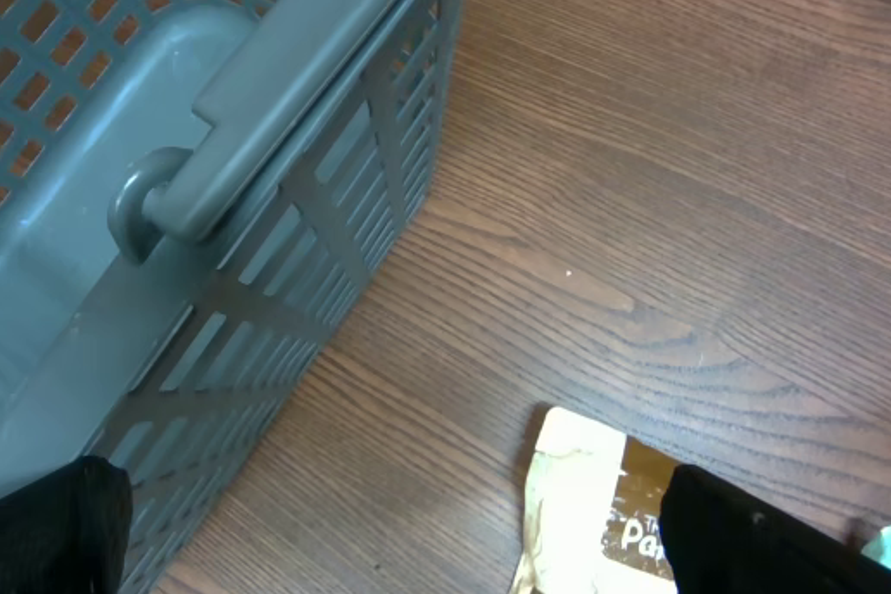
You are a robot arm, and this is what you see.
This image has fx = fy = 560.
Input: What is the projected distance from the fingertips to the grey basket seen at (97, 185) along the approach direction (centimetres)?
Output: Approx. 30.7 cm
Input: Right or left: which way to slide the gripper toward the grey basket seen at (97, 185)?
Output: Left
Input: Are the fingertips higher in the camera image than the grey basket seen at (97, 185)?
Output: No
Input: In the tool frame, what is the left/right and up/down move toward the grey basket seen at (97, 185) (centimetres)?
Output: Left 20.1 cm / down 3.2 cm
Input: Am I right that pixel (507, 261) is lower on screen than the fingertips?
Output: No
